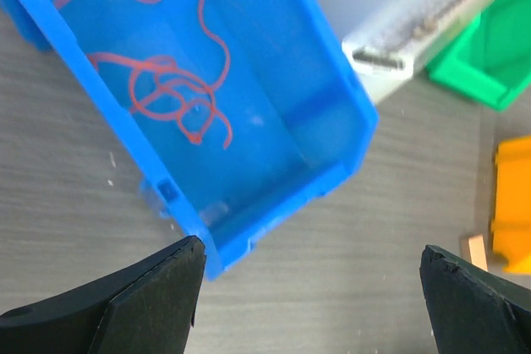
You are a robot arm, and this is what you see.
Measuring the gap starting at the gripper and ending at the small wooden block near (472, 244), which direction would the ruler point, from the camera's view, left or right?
right
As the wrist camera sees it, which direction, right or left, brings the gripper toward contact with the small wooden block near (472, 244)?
right
